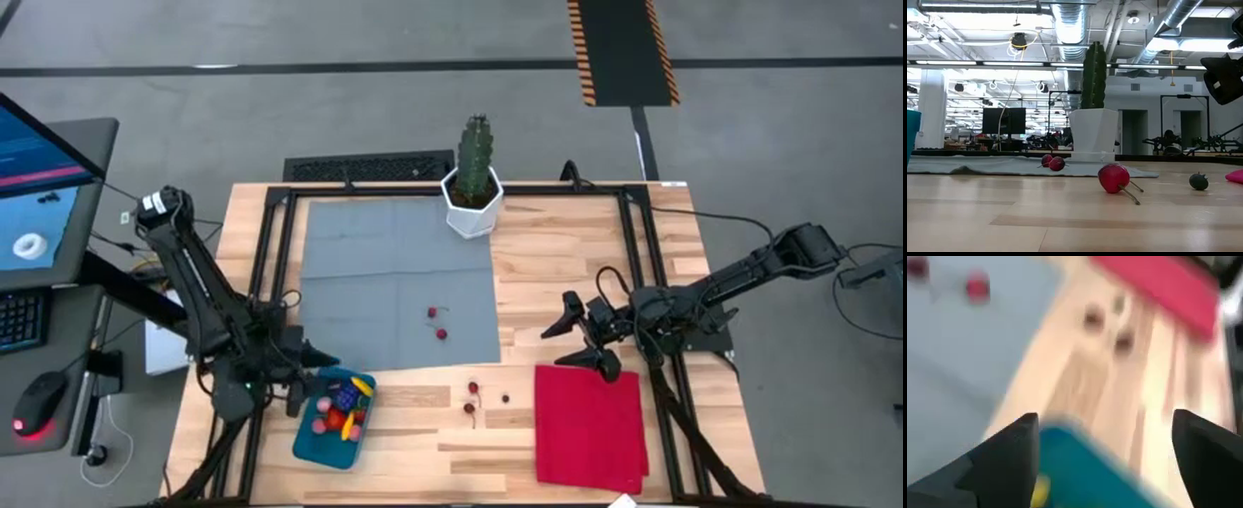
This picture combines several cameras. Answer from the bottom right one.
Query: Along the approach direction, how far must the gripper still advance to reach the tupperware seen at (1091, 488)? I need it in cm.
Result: Something like 7.8 cm.
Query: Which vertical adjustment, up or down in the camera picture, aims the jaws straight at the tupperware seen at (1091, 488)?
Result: Go down.
